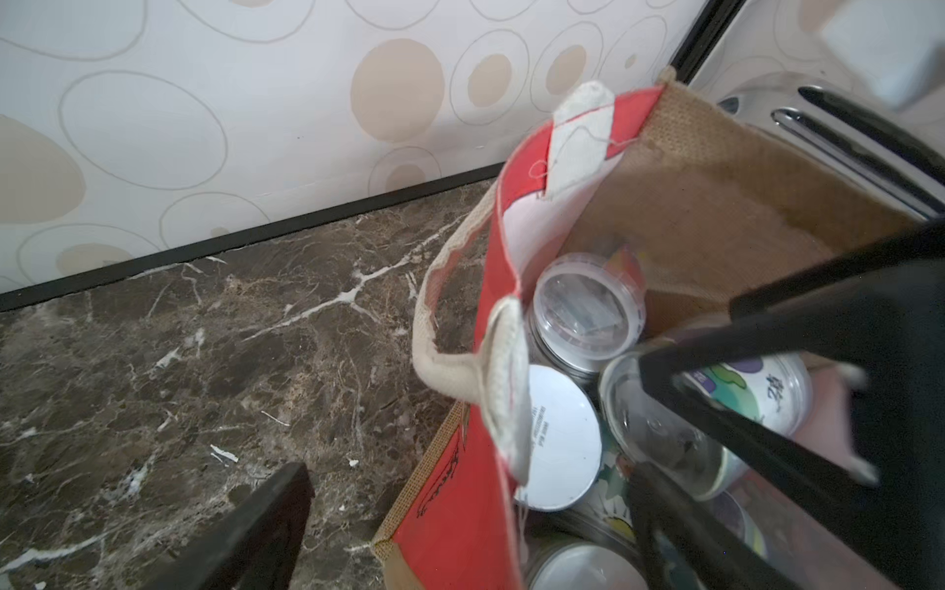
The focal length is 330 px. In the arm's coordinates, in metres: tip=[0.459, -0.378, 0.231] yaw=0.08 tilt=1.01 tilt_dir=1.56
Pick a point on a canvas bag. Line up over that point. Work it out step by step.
Canvas bag: pixel (645, 166)
Going straight down, the gripper lands at: (432, 496)
Offset right in the image ≈ 0.100 m
Offset up in the image ≈ 0.144 m
Image right, in the arm's axes = (cos(yaw), sin(yaw)) = (cos(0.08), sin(0.08)) = (0.997, 0.080)
Image up, in the arm's axes = (-sin(yaw), cos(yaw)) = (-0.080, 0.997)
Move = offset right * image right + offset up * image up = 0.100 * (0.997, 0.080) + 0.144 * (-0.080, 0.997) = (0.088, 0.152) m
New position = tip + move = (0.459, -0.378) + (0.088, 0.152) = (0.547, -0.226) m
Length of the move = sqrt(0.088^2 + 0.152^2) = 0.176 m
Lined up to begin with (within 0.02 m)? 0.176 >= 0.02, so no
